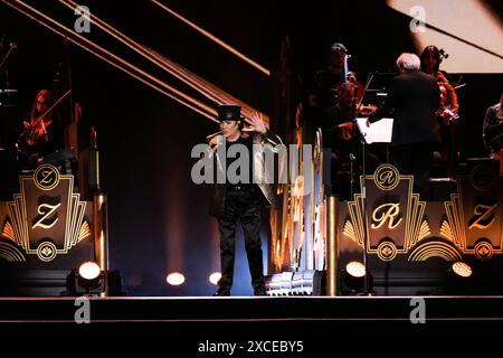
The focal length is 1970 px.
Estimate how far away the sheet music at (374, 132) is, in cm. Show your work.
Edge pixels: (355, 123), (393, 123)
True span ≈ 36.1 cm
Apparent span = 393 - 355 = 38 px
Distance from the camera = focal length × true span / apparent span = 1970 × 36.1 / 38 = 1871.5 cm
